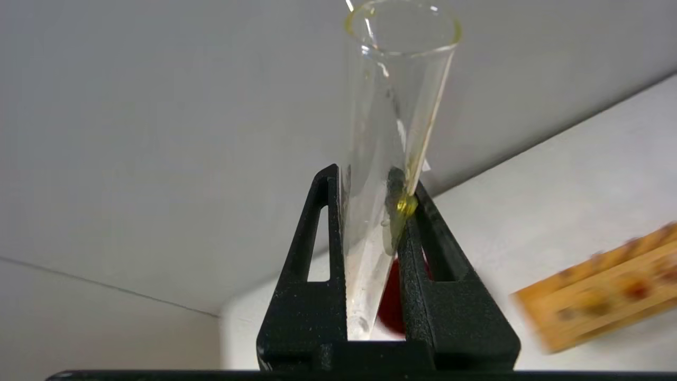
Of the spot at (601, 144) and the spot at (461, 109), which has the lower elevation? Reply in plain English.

The one that's lower is the spot at (601, 144).

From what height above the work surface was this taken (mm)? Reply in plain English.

The lens's height over the work surface is 430 mm.

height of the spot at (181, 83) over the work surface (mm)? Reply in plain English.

The spot at (181, 83) is 323 mm above the work surface.

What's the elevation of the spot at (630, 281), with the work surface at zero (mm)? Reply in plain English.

Measured up from the work surface, the spot at (630, 281) is at 87 mm.

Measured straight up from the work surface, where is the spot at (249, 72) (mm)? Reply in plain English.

Measured up from the work surface, the spot at (249, 72) is at 298 mm.

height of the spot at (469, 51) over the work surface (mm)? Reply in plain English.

Measured up from the work surface, the spot at (469, 51) is at 197 mm.

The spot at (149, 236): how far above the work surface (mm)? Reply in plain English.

Measured up from the work surface, the spot at (149, 236) is at 204 mm.

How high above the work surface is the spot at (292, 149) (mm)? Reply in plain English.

Relative to the work surface, the height of the spot at (292, 149) is 204 mm.

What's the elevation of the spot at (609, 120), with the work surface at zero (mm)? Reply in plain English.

Measured up from the work surface, the spot at (609, 120) is at 0 mm.

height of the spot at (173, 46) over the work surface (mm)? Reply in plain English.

The spot at (173, 46) is 347 mm above the work surface.

